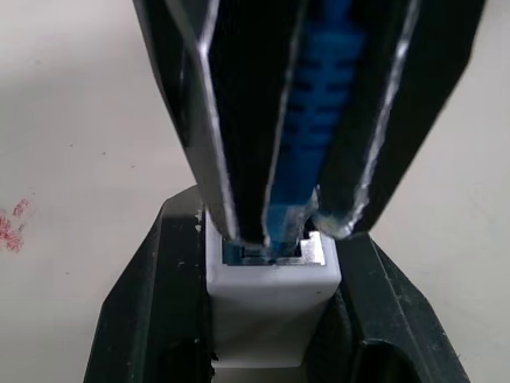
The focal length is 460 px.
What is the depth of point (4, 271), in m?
0.103
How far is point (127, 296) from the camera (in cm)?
6.6
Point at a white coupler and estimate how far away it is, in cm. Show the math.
Location: (272, 297)
Endpoints: (208, 292), (333, 292)
Apparent size = 333 - 208 = 125 px
Actual size ~ 1.8 cm
Depth = focal length * actual size / apparent size = 460 * 1.8 / 125 = 6.6 cm
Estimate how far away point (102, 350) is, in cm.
6.0
